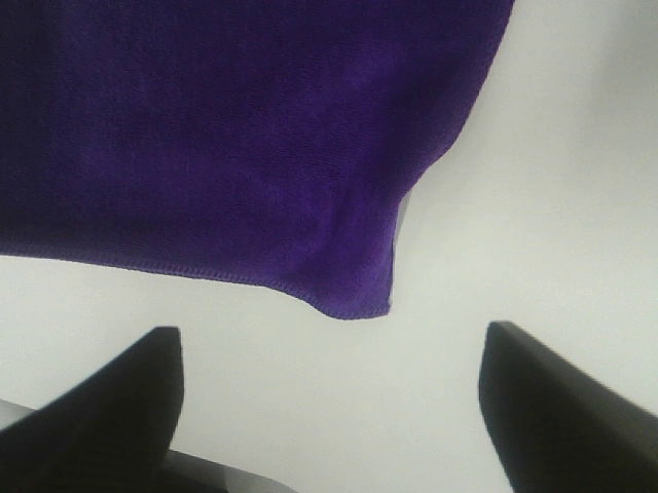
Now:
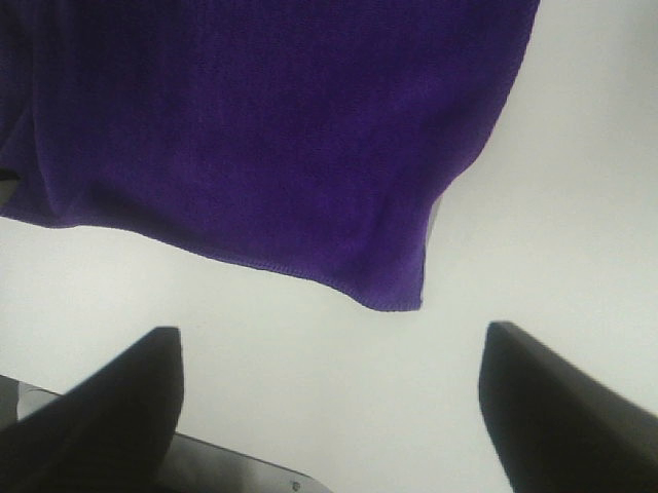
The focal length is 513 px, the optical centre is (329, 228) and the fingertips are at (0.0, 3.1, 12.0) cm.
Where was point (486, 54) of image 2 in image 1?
[463, 17]
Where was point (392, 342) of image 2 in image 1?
[359, 350]
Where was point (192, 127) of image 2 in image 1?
[110, 109]
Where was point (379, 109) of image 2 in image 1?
[334, 85]
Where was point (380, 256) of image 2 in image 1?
[340, 260]
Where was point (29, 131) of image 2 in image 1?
out of view
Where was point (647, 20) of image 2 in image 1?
out of view
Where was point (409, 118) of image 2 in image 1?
[371, 96]
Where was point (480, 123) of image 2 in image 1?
[456, 103]
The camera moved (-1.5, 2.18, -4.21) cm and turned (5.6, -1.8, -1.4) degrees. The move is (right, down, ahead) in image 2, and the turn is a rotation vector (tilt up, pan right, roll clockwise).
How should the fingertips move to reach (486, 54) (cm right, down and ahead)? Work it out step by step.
In image 1: (463, 17)
Lens distortion: small
With the camera's turn undone = (463, 17) rotated by (-5.6, 1.8, 1.4) degrees = (480, 75)
Shift in y = 75 - 54 = 21 px
Pixels from centre = 75 - 228 = -153 px
Depth = (focal length * move down - pixels from centre * move ahead) / shift = (513 * 2.18 - (-153) * (-4.21)) / 21 = (1118.34 - 644.13) / 21 = 474.21 / 21 = 22.6 cm
Right of the camera = (x - centre x) * depth / focal length = (486 - 329) * 22.6 / 513 = 6.9 cm
Down from the camera = (y - centre y) * depth / focal length = (54 - 228) * 22.6 / 513 = -7.7 cm
From the fingertips = (right, down, depth) - fingertips = (6.9, -7.7, 22.6) - (0.0, 3.1, 12.0) = (6.9, -10.8, 10.6) cm
Between the fingers? no
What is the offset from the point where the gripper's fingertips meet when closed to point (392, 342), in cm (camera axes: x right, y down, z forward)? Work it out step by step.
In image 1: (359, 350)
Lens distortion: small
With the camera's turn undone = (359, 350) rotated by (-5.6, 1.8, 1.4) degrees = (373, 406)
Shift in y = 406 - 342 = 64 px
Pixels from centre = 406 - 228 = 178 px
Depth = (focal length * move down - pixels from centre * move ahead) / shift = (513 * 2.18 - 178 * (-4.21)) / 64 = (1118.34 - (-749.38)) / 64 = 1867.72 / 64 = 29.2 cm
Right of the camera = (x - centre x) * depth / focal length = (392 - 329) * 29.2 / 513 = 3.6 cm
Down from the camera = (y - centre y) * depth / focal length = (342 - 228) * 29.2 / 513 = 6.5 cm
From the fingertips = (right, down, depth) - fingertips = (3.6, 6.5, 29.2) - (0.0, 3.1, 12.0) = (3.6, 3.4, 17.2) cm
Between the fingers? no
